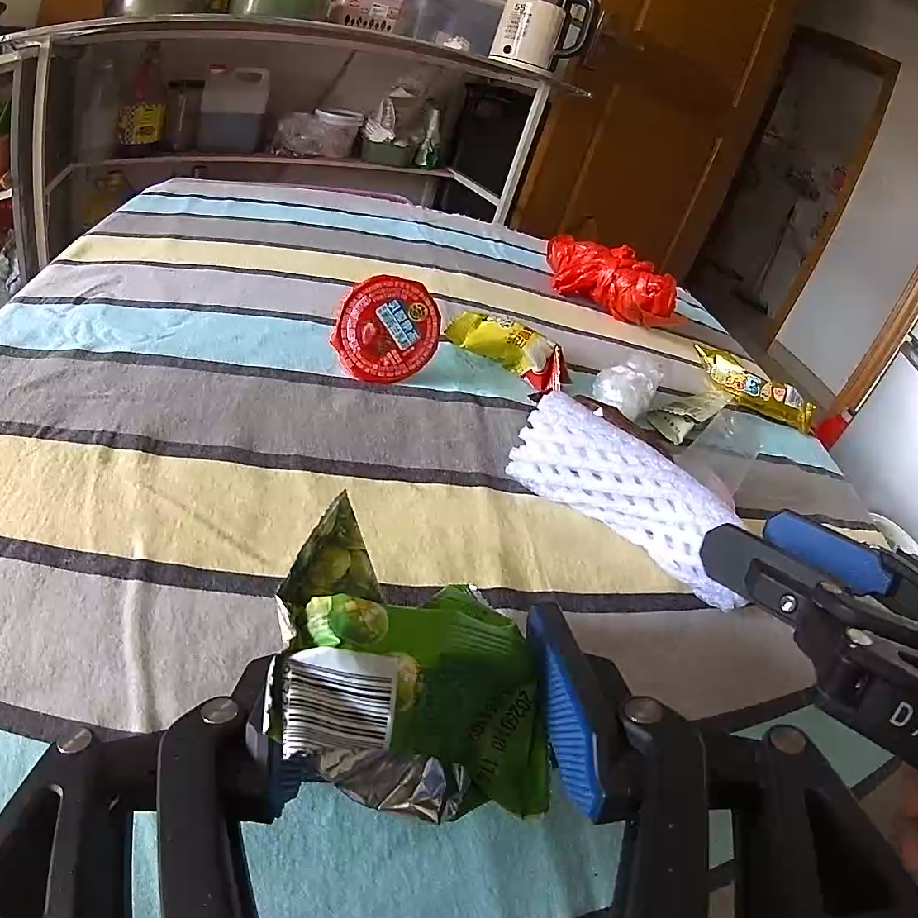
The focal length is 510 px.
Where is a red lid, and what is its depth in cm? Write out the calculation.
Position in the image: (387, 333)
Endpoints: (370, 382), (404, 279)
Apparent span = √((404 - 370)² + (382 - 279)²) = 108 px
True span ≈ 4.7 cm
Depth = focal length × true span / apparent span = 510 × 4.7 / 108 = 22.2 cm
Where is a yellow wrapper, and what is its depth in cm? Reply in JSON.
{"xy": [772, 400], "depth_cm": 30.5}
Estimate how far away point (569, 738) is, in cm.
7.8
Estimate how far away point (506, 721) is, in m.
0.09
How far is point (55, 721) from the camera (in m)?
0.09
